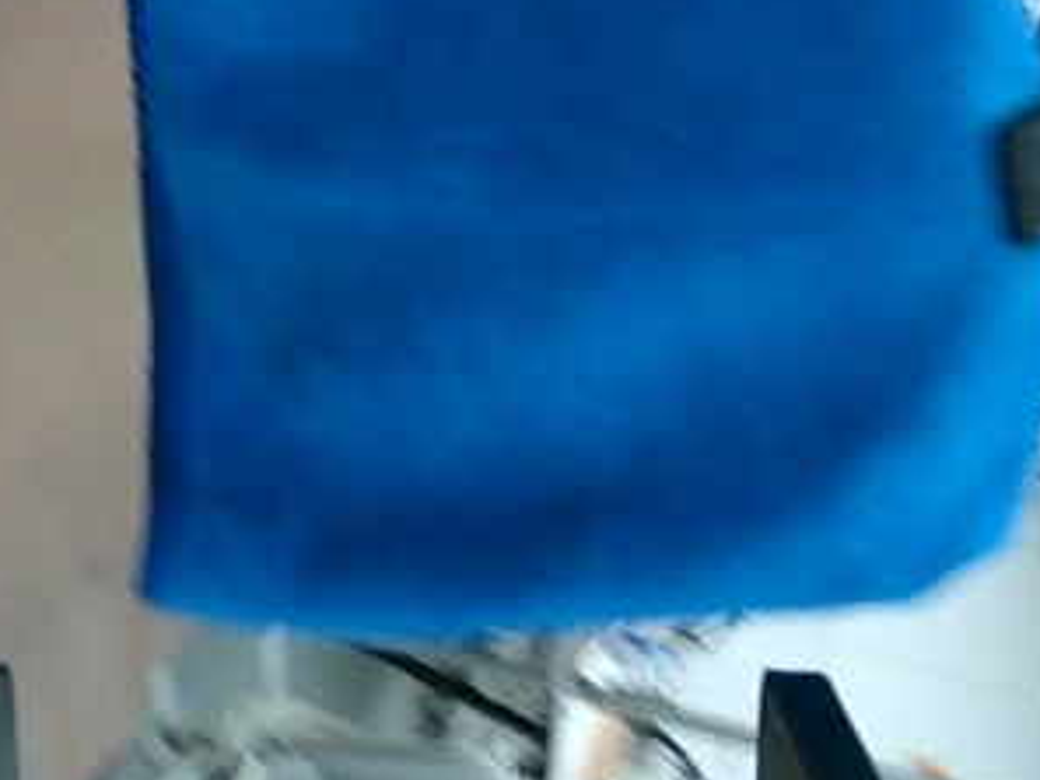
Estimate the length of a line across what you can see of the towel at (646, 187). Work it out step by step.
Actual span: about 15.1 cm
Edge pixels: (144, 225), (996, 162)
Apparent span = sqrt((996 - 144)^2 + (225 - 162)^2) = 854 px
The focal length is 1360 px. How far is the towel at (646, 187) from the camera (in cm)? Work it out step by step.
Distance from the camera = focal length * actual span / apparent span = 1360 * 15.1 / 854 = 24.0 cm
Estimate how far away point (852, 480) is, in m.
0.234
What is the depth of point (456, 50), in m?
0.241
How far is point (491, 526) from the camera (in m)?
0.237
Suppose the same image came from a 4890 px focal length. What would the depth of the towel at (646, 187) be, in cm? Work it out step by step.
Distance from the camera = focal length * actual span / apparent span = 4890 * 15.1 / 854 = 86.5 cm
